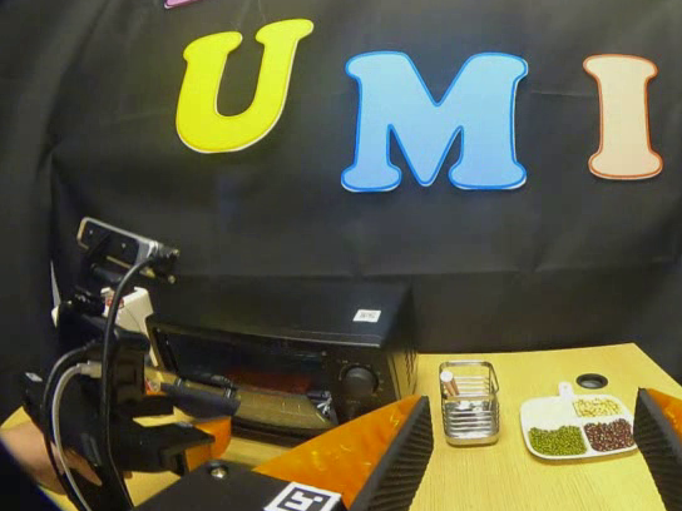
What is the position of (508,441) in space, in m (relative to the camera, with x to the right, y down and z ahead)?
(0.184, 0.273, 0.429)

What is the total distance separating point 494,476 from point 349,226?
1.767ft

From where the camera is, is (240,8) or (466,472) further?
(240,8)

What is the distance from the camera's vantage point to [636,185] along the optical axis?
575 mm

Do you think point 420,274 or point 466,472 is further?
point 420,274

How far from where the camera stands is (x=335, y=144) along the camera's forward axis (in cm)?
73.6

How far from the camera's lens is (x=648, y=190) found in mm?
568

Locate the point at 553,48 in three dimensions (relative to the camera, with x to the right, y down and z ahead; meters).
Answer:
(0.353, -0.447, 0.576)

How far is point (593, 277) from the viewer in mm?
633

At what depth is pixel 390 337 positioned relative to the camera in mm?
443

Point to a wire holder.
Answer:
[469, 403]

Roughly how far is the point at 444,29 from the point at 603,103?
0.349 meters

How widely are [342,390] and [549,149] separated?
564mm

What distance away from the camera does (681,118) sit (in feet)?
1.694

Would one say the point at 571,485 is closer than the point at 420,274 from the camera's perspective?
Yes

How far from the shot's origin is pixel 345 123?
28.44 inches

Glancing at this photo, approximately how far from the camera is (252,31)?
75.0cm

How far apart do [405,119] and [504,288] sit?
39.9cm
